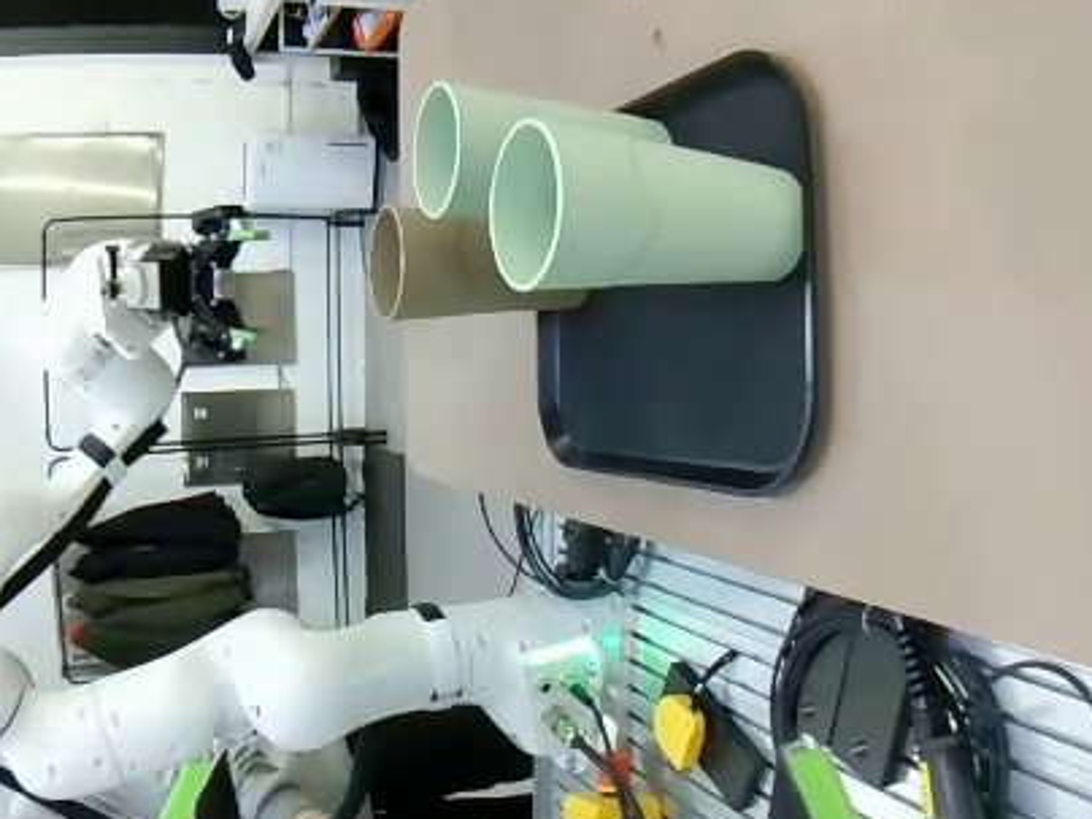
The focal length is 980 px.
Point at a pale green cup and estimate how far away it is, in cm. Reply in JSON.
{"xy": [596, 212], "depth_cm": 44.6}
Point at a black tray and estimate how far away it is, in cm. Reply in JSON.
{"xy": [668, 382], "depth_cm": 65.6}
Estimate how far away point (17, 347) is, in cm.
395.8
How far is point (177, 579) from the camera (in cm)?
399.0
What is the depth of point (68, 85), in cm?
386.0
